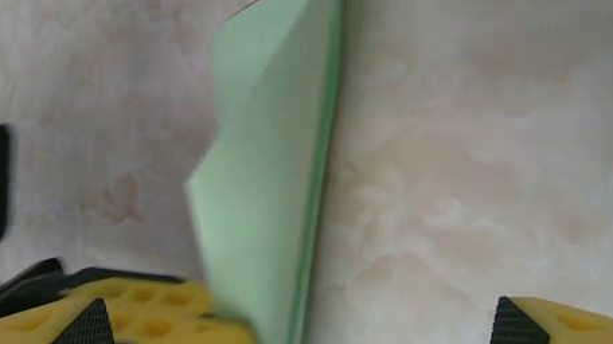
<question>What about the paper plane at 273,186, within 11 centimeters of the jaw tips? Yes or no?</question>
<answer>Yes</answer>
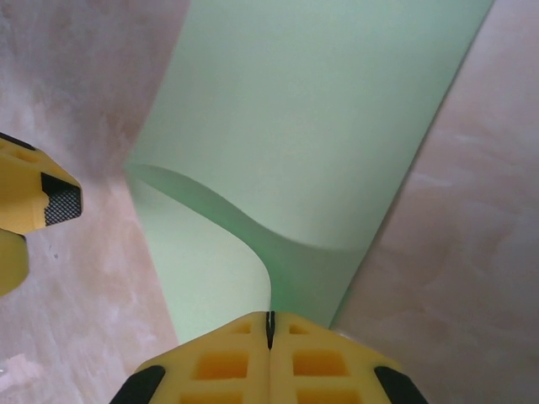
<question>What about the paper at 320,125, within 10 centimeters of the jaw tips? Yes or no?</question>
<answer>Yes</answer>
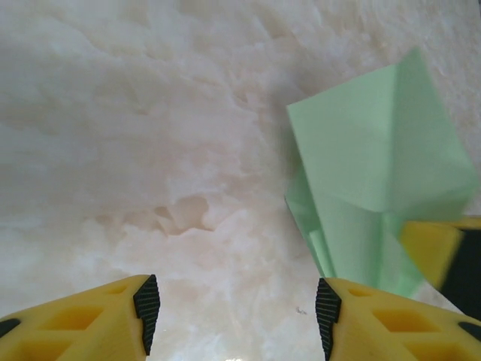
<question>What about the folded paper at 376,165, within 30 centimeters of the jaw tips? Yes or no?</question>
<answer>Yes</answer>
